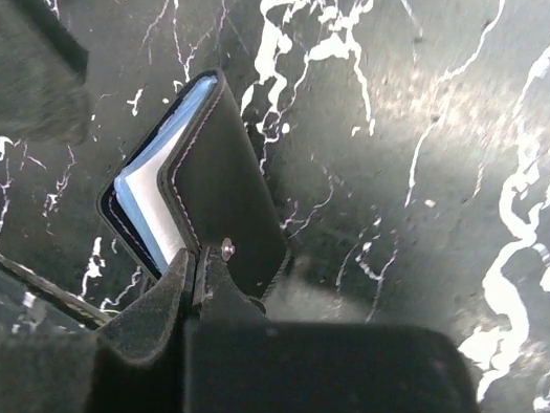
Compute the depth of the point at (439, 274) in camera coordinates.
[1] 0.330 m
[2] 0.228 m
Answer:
2
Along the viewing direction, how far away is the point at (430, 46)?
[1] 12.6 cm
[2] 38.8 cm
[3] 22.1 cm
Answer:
3
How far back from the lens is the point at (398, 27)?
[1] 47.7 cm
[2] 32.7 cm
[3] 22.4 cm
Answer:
3
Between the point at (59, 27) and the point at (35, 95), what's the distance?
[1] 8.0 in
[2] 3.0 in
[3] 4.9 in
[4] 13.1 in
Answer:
2
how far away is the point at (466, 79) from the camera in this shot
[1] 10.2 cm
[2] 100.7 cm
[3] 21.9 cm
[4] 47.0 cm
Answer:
3
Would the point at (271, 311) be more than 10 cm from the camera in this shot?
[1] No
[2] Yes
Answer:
2
